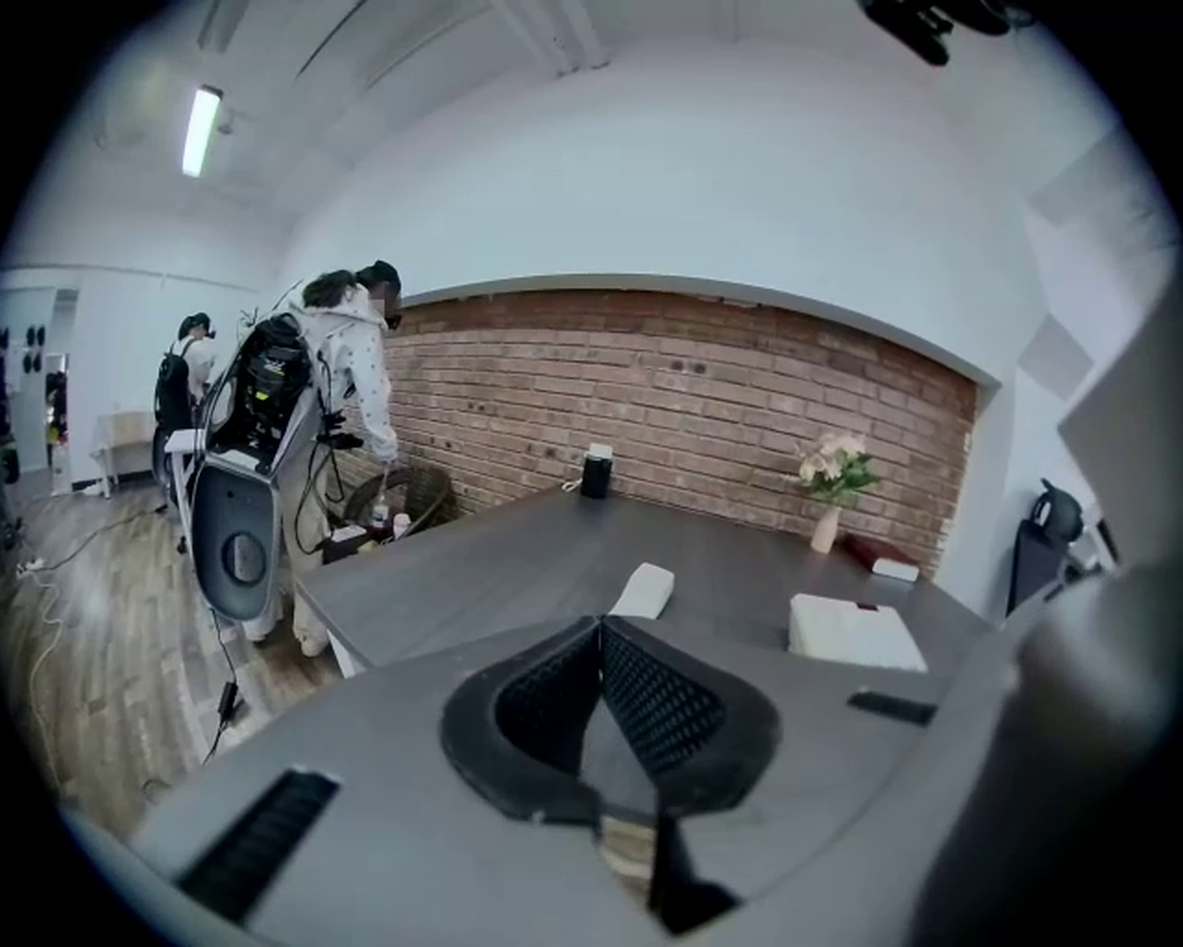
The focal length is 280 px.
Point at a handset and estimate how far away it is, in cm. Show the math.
Position in the image: (642, 590)
Edge pixels: (624, 584), (664, 607)
Size in pixels = sqrt((664 - 624)^2 + (607 - 584)^2) = 46 px
Actual size ≈ 5.5 cm
Distance from the camera = focal length * actual size / size in pixels = 280 * 5.5 / 46 = 33.5 cm
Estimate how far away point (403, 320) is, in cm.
117.3
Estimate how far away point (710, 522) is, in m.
0.770
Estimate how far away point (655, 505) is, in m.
0.859
